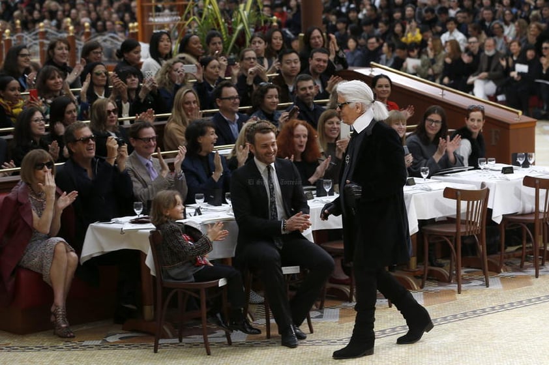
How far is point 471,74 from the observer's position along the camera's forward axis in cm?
3328

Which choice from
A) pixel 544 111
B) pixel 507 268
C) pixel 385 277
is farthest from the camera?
pixel 544 111

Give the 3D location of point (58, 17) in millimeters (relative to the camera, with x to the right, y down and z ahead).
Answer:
(-4989, -3800, 48312)

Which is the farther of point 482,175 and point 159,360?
point 482,175

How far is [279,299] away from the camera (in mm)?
12391

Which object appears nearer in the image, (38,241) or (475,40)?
(38,241)

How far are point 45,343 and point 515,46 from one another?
1996cm

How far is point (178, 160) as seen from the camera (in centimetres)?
1459

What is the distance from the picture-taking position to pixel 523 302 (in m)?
14.2

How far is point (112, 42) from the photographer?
125ft

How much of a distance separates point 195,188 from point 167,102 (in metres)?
4.82

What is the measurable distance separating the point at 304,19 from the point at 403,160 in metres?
13.7

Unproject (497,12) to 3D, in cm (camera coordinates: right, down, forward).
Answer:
(375, -286, 3519)

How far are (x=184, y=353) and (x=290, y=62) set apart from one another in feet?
27.4

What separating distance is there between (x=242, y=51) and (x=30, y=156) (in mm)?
8019

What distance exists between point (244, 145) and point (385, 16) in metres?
23.3

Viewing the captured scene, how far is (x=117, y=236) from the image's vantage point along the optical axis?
13.4m

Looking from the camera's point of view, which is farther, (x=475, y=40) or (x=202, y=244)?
(x=475, y=40)

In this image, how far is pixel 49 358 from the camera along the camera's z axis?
491 inches

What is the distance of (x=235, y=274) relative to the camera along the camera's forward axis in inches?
496

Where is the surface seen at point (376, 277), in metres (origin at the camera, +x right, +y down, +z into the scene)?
(0.58, 0.54, 11.95)

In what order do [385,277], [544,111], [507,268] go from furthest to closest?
[544,111] > [507,268] > [385,277]

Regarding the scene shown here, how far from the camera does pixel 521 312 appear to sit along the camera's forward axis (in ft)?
44.8
